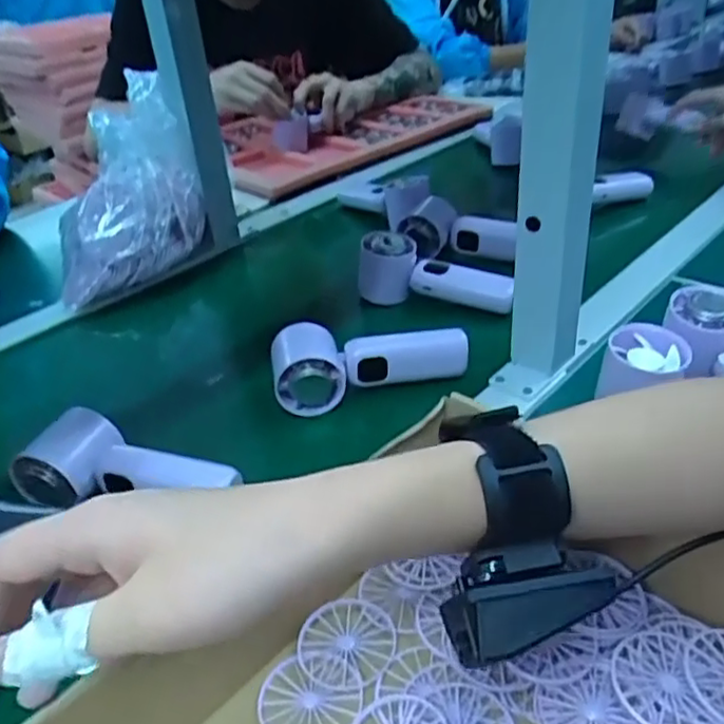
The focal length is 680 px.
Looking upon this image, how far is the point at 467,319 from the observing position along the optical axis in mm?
646

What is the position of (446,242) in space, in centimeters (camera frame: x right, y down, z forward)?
(9.0, -12.7, 72.6)

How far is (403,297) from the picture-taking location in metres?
0.664

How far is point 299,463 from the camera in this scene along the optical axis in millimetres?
527

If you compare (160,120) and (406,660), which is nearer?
(406,660)

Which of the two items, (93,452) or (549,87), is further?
(549,87)

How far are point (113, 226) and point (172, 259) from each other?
0.231 ft

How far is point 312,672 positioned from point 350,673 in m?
0.020

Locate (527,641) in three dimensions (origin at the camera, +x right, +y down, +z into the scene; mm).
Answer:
(65, 109, 268)

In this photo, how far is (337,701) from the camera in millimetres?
334

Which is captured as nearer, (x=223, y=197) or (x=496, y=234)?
(x=496, y=234)

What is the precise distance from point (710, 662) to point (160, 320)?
62.0 cm

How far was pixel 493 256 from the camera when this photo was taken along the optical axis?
2.324 ft

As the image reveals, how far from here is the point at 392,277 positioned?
2.116 ft

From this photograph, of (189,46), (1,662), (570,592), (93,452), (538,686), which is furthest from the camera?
(189,46)

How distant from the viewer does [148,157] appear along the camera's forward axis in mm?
740

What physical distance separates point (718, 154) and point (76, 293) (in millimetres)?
800

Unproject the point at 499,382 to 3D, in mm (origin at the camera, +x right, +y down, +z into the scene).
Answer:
(108, 16, 535)

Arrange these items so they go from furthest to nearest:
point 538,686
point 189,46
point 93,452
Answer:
point 189,46, point 93,452, point 538,686

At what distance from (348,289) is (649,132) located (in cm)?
48.6

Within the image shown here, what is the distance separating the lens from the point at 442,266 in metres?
0.652

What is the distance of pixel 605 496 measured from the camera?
0.289m

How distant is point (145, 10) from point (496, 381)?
1.567 ft
